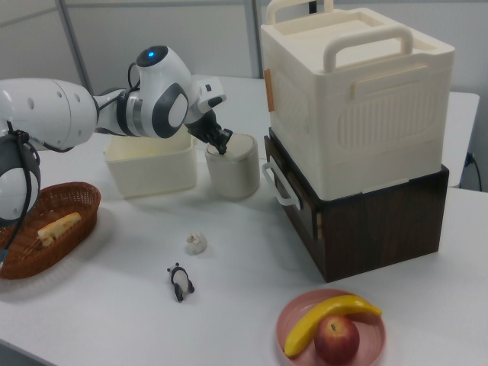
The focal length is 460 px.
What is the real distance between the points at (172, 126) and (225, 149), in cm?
28.7
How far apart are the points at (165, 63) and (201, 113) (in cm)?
15.9
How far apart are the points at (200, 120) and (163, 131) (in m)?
0.151
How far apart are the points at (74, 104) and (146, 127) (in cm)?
22.0
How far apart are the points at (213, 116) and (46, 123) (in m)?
0.468
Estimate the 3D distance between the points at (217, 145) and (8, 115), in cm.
59.2
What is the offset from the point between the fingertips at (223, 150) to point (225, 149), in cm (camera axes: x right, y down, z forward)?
0.5, -0.3, -1.5
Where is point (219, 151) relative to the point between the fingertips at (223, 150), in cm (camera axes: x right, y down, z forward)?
-0.9, 0.3, -1.4
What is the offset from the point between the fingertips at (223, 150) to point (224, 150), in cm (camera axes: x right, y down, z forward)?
0.3, 0.1, -2.0
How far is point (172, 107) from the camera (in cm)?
90.2
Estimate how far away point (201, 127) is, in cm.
105.8
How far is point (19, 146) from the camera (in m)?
0.600
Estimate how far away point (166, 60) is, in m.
0.898
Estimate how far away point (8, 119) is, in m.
0.616
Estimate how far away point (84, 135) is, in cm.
72.4
